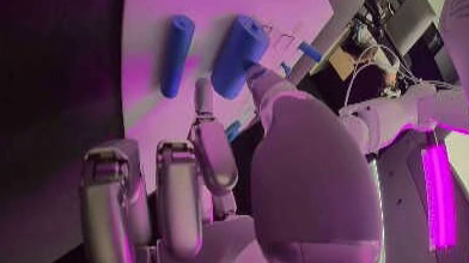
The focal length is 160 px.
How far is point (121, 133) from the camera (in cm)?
12.3
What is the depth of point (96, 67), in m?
0.070
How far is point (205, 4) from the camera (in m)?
0.094
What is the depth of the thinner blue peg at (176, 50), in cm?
9.4
